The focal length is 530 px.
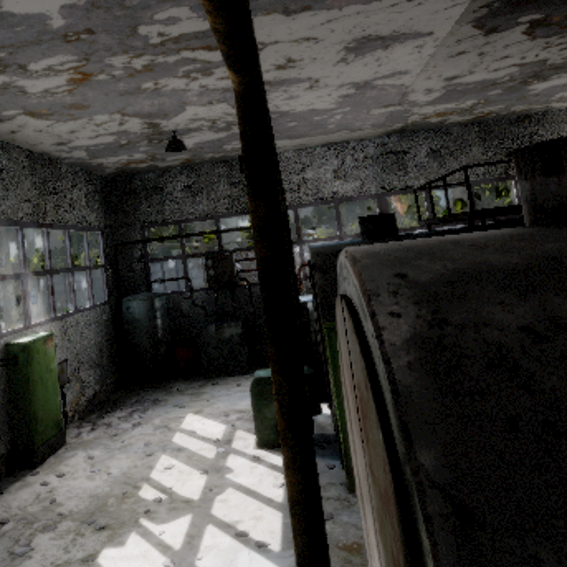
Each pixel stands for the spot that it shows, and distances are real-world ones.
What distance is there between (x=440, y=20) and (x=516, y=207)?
10.4 ft

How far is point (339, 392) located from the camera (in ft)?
28.7

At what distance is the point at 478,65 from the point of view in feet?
35.8

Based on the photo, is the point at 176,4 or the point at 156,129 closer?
the point at 176,4

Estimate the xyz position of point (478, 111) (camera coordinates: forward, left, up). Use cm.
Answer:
(1567, -544, 501)

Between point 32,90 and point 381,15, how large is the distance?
564cm

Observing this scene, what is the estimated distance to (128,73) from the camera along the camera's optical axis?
7.95 meters

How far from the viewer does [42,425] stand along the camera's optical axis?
10923mm

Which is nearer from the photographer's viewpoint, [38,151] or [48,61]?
[48,61]

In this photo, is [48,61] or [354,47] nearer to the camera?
[48,61]

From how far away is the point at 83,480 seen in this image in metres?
9.88

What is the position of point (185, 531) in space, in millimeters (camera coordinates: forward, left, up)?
(7971, 1444, -3410)

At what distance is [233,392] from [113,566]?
800cm

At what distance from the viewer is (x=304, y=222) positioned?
183ft

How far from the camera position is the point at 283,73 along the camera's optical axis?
9.32 meters

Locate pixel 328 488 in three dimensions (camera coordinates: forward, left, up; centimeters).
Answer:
(909, -59, -307)

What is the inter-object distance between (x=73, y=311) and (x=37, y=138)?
16.7 feet

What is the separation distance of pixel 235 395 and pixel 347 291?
39.2ft

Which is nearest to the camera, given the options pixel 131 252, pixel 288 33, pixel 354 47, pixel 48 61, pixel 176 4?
pixel 176 4

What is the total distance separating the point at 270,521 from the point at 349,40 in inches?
286

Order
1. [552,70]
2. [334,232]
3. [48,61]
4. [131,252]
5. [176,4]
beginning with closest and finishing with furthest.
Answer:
1. [176,4]
2. [48,61]
3. [552,70]
4. [131,252]
5. [334,232]

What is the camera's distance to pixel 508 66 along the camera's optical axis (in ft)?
37.4

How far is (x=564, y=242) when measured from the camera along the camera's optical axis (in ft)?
9.04
